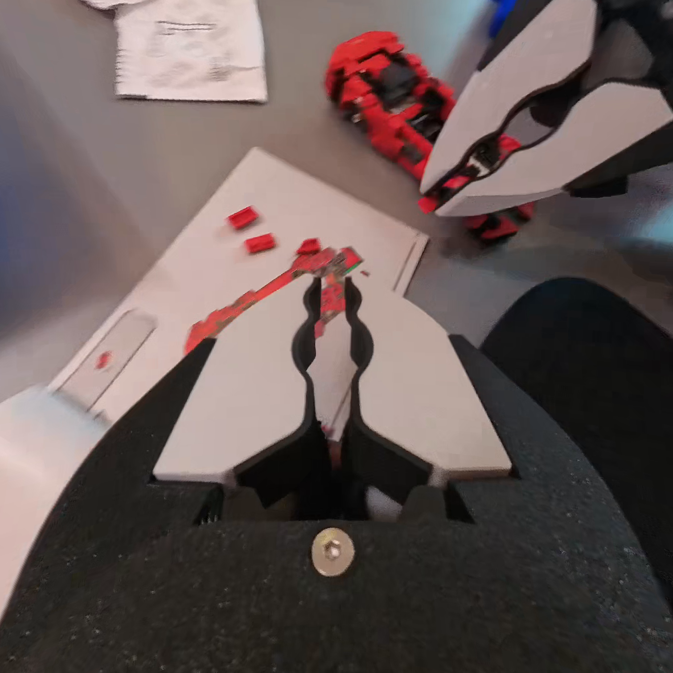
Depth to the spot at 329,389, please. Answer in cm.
18.4
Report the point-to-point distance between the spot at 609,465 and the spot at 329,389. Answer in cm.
13.8
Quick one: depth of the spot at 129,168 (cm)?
20.1
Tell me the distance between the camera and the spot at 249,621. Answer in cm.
4.7
